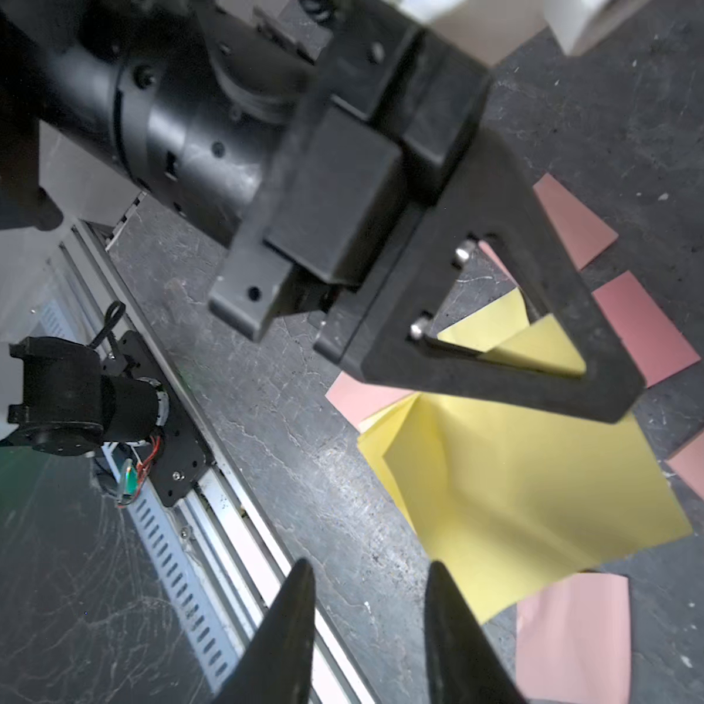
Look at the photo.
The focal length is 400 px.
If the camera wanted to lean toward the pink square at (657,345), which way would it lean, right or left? right
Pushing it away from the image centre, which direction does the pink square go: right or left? right
